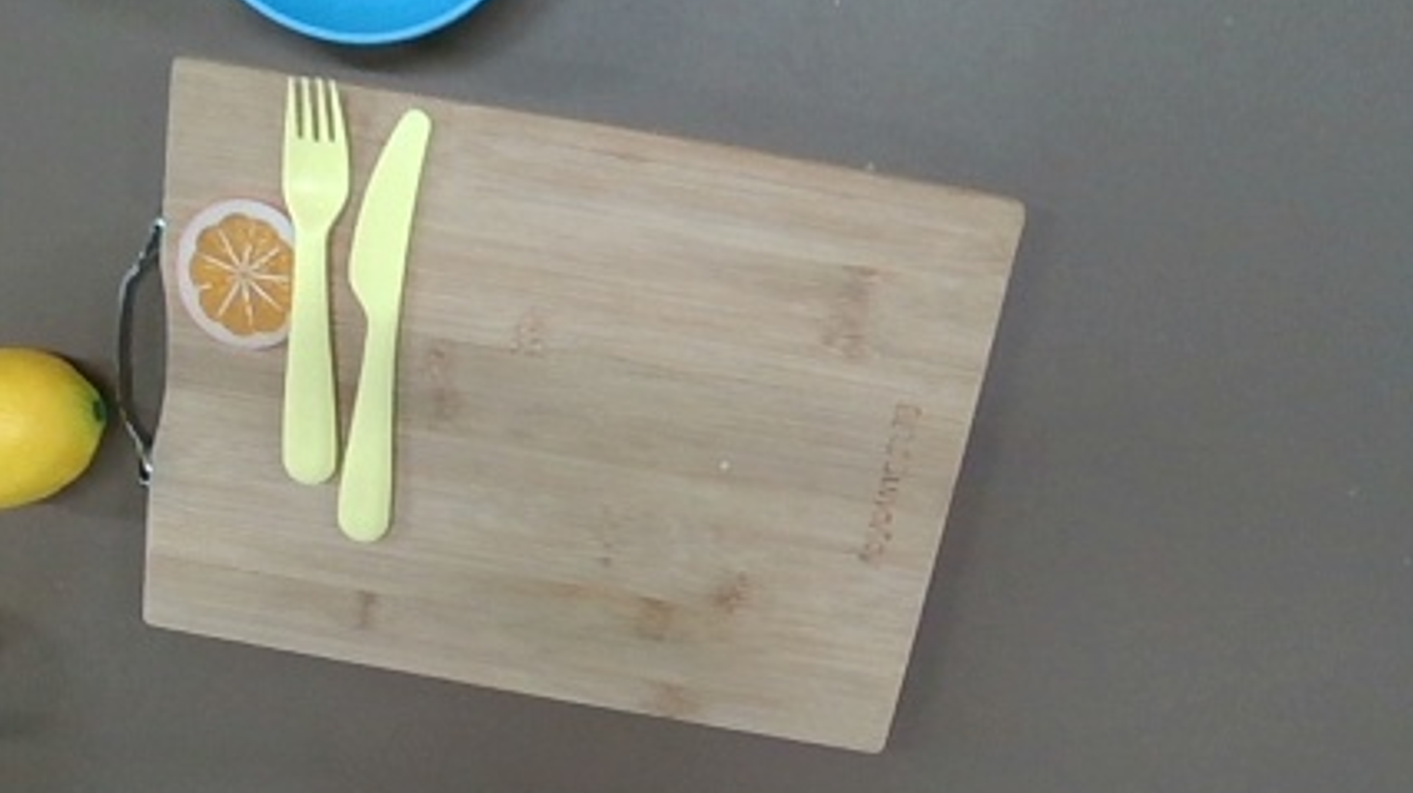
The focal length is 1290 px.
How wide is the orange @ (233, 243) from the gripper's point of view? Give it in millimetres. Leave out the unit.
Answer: 47
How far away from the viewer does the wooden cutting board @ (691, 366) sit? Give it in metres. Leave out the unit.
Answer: 0.511
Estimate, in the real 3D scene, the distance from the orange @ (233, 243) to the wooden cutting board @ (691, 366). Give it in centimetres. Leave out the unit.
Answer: 18.6
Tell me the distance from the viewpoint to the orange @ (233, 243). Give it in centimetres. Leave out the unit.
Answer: 50.2
